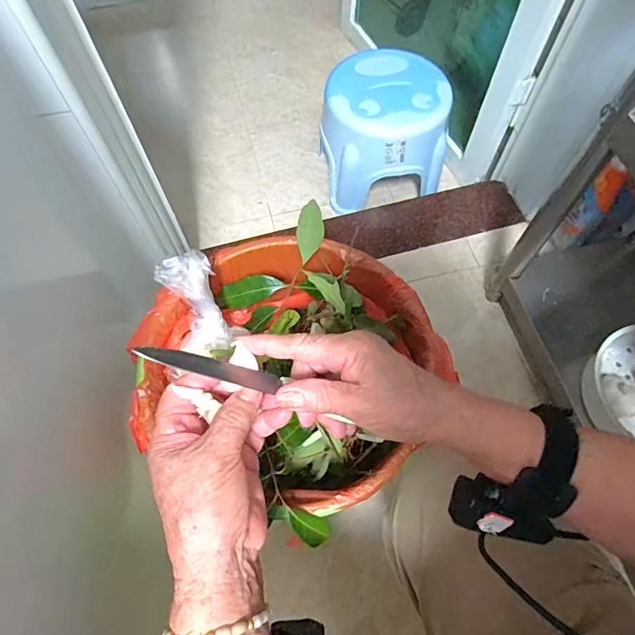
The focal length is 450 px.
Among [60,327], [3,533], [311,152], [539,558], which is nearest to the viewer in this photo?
[539,558]

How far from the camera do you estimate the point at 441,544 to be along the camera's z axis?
45.3 centimetres

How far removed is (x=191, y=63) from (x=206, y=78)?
96 millimetres

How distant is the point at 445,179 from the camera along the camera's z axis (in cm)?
119.3

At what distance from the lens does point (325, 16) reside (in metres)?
1.488

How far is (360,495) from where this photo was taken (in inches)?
16.06

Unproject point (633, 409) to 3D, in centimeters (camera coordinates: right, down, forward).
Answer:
(47.2, 13.7, 66.6)

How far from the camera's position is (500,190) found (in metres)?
1.016

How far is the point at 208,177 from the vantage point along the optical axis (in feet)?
3.784

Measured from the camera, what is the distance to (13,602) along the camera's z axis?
47.7 centimetres

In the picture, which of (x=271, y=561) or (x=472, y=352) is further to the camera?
(x=472, y=352)

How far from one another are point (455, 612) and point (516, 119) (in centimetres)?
91.0

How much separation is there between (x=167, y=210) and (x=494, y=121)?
72.5 centimetres

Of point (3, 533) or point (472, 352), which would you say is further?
point (472, 352)

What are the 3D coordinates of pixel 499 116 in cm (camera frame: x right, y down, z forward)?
(39.3, -43.5, 97.3)

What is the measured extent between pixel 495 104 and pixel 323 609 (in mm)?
998

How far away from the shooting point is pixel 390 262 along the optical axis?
944 mm

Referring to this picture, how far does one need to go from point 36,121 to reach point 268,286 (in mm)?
311

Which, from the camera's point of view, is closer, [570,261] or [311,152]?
[570,261]

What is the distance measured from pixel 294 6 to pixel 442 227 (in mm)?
1033

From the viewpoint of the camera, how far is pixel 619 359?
73.9 cm

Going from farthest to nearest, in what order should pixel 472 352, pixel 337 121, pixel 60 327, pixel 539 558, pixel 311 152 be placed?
pixel 311 152
pixel 337 121
pixel 472 352
pixel 60 327
pixel 539 558

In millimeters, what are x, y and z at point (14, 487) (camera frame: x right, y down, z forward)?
(-354, 198, 526)
